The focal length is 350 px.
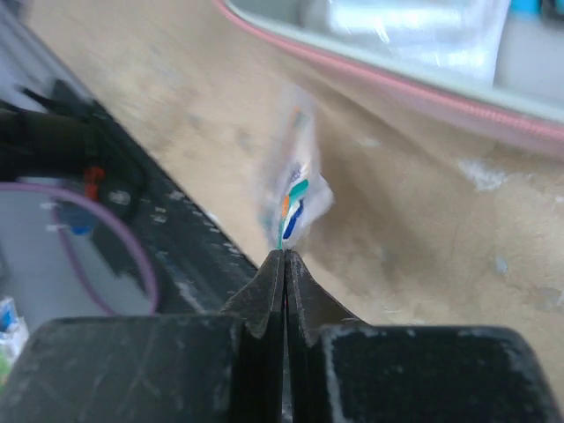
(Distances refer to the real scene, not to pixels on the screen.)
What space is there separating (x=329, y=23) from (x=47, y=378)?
21.5 centimetres

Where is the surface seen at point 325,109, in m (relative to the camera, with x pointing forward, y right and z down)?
(0.222, 0.023, -0.069)

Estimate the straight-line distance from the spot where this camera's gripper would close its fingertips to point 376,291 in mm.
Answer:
89

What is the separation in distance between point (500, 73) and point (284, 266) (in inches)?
5.59

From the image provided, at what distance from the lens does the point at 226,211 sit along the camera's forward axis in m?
0.274

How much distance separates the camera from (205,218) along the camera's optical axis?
285 millimetres

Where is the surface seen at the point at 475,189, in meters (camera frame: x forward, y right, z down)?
(0.180, 0.097, -0.014)

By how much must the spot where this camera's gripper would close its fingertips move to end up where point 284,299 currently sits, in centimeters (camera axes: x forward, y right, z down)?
(-5.4, 0.0, 0.5)

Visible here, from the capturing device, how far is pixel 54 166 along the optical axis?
0.315 meters

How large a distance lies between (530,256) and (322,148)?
12.9cm

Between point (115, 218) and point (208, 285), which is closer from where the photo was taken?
point (208, 285)

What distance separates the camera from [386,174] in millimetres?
204

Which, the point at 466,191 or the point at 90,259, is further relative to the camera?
the point at 90,259

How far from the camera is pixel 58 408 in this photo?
0.095 ft

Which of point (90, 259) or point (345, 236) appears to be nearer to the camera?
point (345, 236)

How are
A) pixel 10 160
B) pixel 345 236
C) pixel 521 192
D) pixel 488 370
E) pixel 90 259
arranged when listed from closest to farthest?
pixel 488 370
pixel 521 192
pixel 345 236
pixel 10 160
pixel 90 259

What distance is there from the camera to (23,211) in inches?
17.97

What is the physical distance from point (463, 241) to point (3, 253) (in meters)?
0.606

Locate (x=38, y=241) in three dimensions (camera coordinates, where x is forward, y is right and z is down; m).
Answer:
(0.441, -0.323, 0.031)

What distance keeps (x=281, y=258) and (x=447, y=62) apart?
0.416 ft

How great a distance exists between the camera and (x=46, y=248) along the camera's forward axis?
43.1cm

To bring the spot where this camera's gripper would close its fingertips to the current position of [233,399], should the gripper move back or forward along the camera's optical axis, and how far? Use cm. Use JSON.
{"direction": "back", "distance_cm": 11.3}

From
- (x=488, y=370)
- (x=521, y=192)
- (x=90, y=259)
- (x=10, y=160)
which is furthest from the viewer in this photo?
(x=90, y=259)

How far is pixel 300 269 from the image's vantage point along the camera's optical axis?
11.9 cm

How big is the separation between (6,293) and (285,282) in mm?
586

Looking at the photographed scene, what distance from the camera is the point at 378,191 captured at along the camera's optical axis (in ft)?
0.681

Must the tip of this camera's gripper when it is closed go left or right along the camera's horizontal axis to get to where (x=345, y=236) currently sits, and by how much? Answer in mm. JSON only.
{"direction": "right", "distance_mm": 37}
